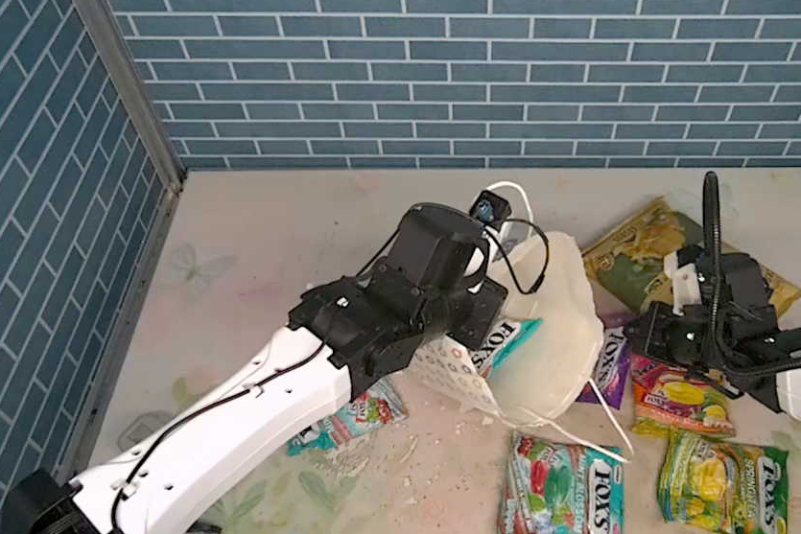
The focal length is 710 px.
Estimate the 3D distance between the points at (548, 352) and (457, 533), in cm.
24.6
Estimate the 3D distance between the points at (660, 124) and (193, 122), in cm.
78.9
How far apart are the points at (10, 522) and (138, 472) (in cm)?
7.5
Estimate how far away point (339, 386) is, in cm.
51.1
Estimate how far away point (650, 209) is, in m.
1.120
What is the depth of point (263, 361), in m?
0.502
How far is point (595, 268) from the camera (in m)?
1.053
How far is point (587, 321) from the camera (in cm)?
86.3
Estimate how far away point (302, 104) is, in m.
1.166
